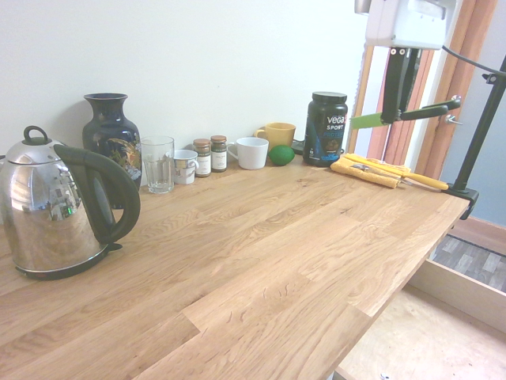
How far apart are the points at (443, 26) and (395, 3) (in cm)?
15.8
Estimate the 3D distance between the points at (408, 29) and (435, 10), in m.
0.09
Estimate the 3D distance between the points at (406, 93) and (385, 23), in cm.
13.7
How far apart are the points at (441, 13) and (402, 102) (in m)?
0.13
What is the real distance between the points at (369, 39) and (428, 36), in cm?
11.0
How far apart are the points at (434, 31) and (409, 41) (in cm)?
8.5
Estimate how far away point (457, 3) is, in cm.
43.9
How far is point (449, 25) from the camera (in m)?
0.46
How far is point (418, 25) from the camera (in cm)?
38.7
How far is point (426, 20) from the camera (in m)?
0.40
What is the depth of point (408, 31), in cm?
37.2
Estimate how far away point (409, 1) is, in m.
0.35
